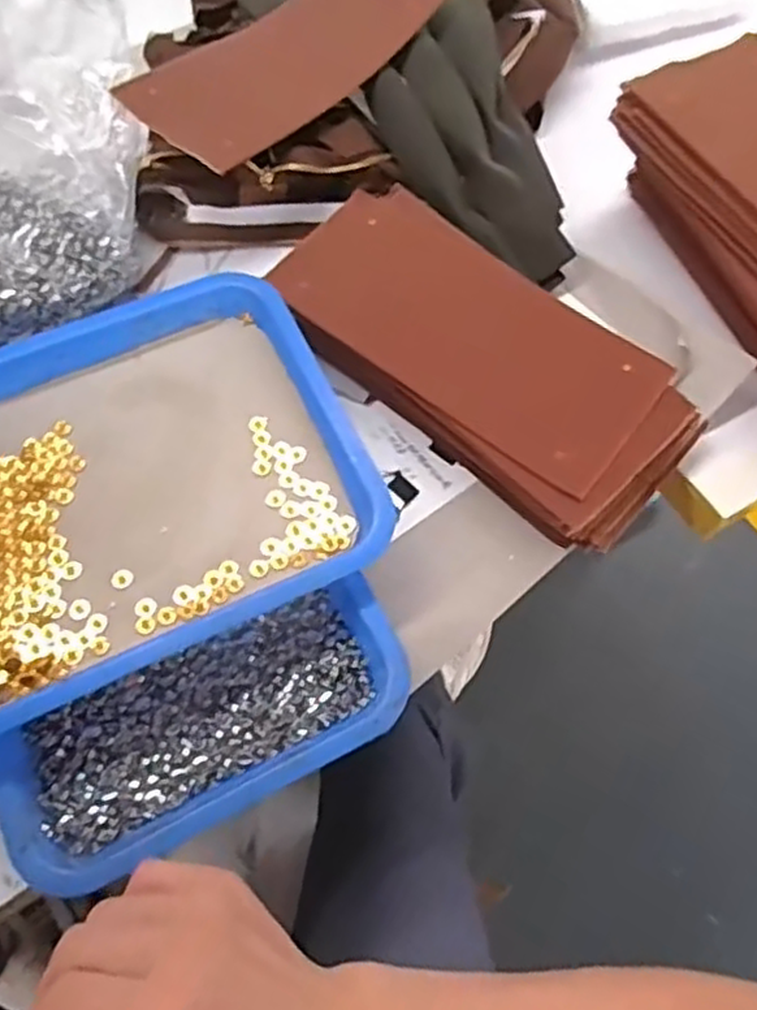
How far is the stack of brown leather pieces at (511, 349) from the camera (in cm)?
53.7
